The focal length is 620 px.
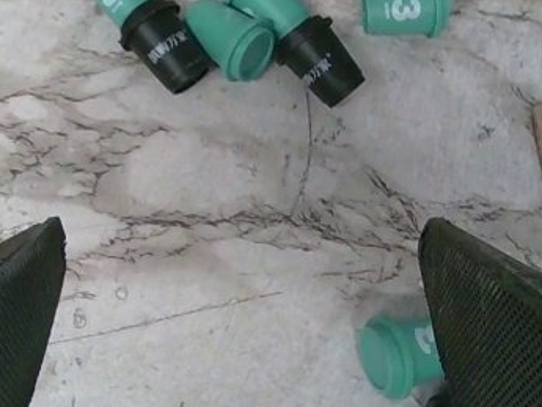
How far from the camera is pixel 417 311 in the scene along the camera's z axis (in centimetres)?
30.7

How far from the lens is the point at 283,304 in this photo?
30.0 centimetres

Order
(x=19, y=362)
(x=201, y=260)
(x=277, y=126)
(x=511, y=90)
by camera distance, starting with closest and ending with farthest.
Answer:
(x=19, y=362), (x=201, y=260), (x=277, y=126), (x=511, y=90)

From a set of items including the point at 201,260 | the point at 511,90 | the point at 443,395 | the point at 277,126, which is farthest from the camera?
the point at 511,90

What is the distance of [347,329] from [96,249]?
127mm

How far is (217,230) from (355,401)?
10.3 centimetres

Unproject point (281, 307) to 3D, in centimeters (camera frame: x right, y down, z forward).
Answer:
(0.5, 4.9, 30.0)

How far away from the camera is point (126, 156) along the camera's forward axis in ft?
1.023

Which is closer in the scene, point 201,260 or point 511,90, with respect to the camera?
point 201,260

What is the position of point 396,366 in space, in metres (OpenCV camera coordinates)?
(0.053, 0.068, 0.265)

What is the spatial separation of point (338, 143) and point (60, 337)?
168 mm

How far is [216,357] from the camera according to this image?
0.289m

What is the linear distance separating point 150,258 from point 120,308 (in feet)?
0.089

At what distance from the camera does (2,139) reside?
0.307 meters

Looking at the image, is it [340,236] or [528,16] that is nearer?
[340,236]

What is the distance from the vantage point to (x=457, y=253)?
4.92 inches

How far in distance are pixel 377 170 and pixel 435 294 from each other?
192 mm

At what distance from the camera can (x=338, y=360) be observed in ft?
0.970

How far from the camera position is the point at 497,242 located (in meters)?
0.322

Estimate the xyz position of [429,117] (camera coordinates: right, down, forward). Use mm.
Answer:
(87, -48, 339)

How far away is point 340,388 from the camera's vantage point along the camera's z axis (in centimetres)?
29.2

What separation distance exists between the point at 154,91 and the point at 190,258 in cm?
9.2

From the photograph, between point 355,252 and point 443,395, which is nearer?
point 443,395
